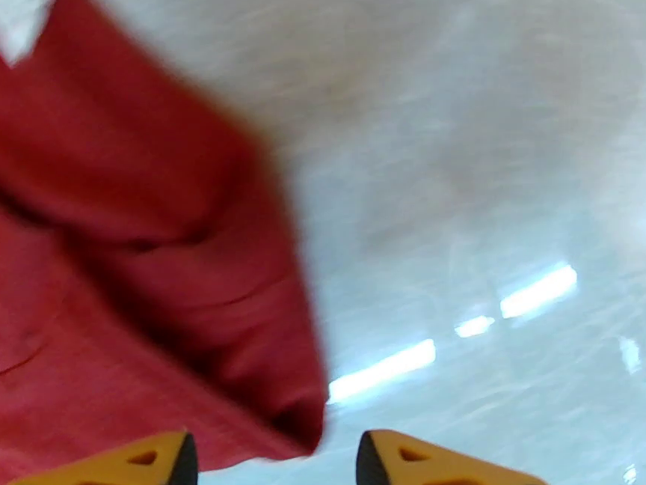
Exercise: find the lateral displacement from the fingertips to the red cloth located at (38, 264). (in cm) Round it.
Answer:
left by 7
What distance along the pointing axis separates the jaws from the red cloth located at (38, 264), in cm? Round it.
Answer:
6
